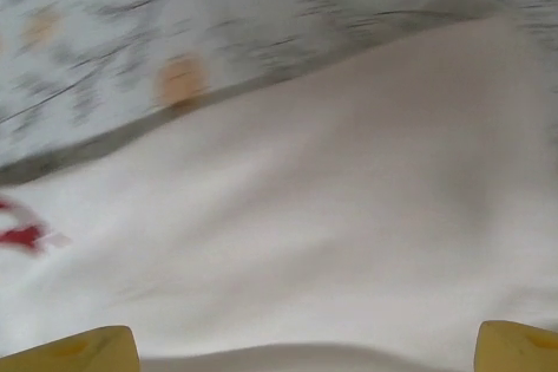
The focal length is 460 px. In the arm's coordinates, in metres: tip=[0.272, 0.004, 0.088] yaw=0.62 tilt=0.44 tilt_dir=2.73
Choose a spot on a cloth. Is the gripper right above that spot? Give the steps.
Cloth: pixel (303, 271)
Where the gripper would land: (353, 253)
Gap right in the picture ~ -0.019 m
Gap up in the picture ~ -0.007 m
Picture right, in the arm's axes = (cos(yaw), sin(yaw)) = (cos(0.62), sin(0.62)) = (0.814, 0.581)
Picture up, in the arm's axes = (-sin(yaw), cos(yaw)) = (-0.581, 0.814)
Move = gap right * picture right + gap up * picture up = -0.019 * (0.814, 0.581) + (-0.007) * (-0.581, 0.814) = (-0.011, -0.017) m
Target = tip + move = (0.272, 0.004) + (-0.011, -0.017) = (0.261, -0.013) m
Length of the move = sqrt((-0.011)**2 + (-0.017)**2) = 0.02025 m
Lined up (within 0.02 m)? 0.02025 >= 0.02, so no
